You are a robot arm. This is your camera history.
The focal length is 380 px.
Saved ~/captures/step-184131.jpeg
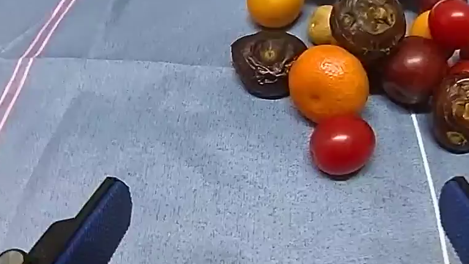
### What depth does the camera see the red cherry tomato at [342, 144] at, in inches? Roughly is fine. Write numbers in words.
Seven inches

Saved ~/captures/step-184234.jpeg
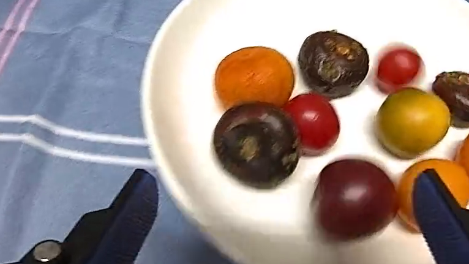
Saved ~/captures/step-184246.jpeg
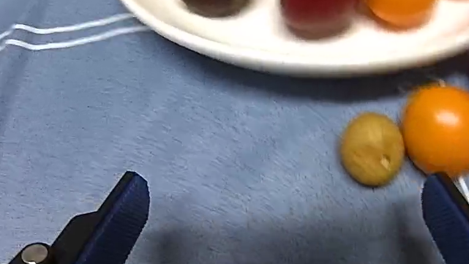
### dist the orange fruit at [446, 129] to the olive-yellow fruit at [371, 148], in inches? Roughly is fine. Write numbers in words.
One inch

